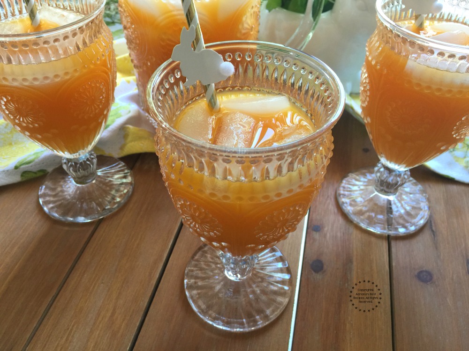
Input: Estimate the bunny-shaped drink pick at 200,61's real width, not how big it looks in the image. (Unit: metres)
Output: Approximately 0.029 metres.
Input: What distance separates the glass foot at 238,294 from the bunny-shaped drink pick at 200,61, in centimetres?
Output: My estimate is 15.2 centimetres.
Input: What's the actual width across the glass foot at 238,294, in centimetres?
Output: My estimate is 6.5 centimetres.
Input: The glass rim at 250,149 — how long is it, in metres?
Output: 0.094 metres or so.
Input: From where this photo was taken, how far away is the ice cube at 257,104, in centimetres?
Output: I'd say 36.9 centimetres.
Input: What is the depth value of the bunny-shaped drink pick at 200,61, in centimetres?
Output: The depth is 33.7 centimetres.
